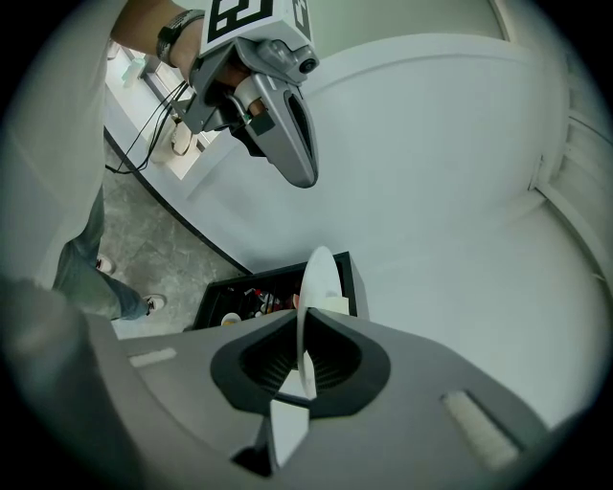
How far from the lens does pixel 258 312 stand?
2.486ft

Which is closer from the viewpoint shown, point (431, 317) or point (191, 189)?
point (431, 317)

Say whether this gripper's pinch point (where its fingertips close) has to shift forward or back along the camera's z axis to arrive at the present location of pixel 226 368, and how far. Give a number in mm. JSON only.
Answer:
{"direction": "back", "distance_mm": 67}

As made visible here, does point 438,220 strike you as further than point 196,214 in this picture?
No

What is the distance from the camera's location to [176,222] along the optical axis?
86.2 centimetres

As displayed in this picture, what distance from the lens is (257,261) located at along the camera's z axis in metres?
1.157

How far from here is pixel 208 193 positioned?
70.1cm

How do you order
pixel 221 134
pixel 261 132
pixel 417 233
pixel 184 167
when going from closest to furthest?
pixel 261 132 < pixel 221 134 < pixel 184 167 < pixel 417 233

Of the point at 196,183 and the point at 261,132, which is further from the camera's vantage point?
the point at 196,183

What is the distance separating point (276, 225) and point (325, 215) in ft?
0.962

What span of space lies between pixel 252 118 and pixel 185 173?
2.811ft

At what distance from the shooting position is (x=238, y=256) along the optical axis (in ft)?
3.738

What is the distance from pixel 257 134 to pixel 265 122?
11 mm

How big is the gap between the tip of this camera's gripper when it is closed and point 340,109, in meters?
0.618

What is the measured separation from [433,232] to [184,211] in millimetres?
1642

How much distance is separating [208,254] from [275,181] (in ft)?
2.857

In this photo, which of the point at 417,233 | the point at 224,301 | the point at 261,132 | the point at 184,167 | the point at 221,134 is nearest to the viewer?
the point at 261,132

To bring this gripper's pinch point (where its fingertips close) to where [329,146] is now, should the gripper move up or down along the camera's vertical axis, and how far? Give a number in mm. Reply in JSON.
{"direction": "up", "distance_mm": 432}

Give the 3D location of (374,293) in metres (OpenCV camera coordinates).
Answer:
(0.378, 0.281, 0.735)

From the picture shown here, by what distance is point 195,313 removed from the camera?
816 mm

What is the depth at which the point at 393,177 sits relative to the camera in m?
0.558

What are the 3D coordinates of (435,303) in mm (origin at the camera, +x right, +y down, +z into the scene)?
(627, 298, 537)

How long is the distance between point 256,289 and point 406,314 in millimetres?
817

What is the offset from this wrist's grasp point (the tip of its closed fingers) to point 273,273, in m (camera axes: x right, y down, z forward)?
(-0.153, 0.094, 0.572)

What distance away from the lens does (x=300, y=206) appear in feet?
2.389

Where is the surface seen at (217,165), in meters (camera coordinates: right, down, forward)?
(-0.422, -0.370, 0.577)

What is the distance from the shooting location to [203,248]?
102.7 cm
